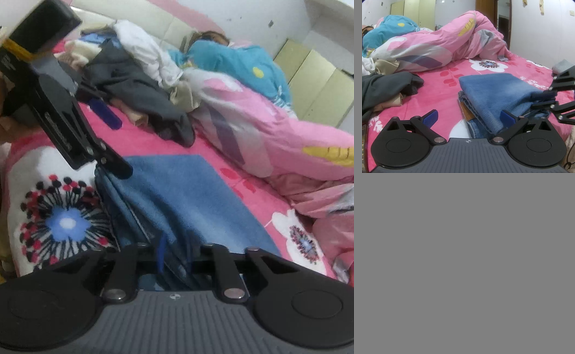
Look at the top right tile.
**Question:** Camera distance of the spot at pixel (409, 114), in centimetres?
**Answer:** 21.3cm, roughly.

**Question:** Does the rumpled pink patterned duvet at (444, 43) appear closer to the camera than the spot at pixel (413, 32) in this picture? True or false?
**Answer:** true

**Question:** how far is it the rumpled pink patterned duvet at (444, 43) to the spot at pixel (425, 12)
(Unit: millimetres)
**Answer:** 1726mm

